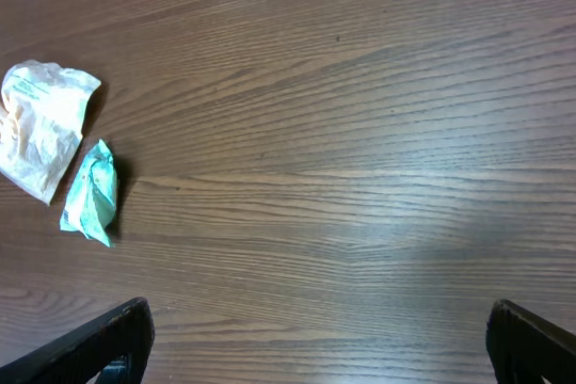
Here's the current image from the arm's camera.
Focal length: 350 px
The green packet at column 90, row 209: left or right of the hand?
left
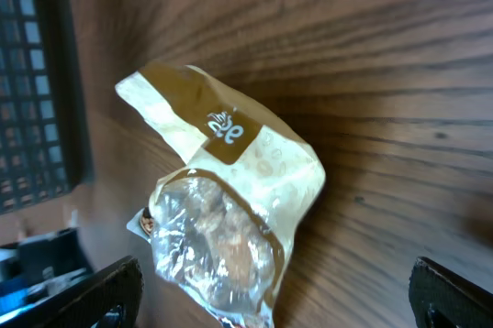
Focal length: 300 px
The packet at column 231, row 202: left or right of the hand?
left
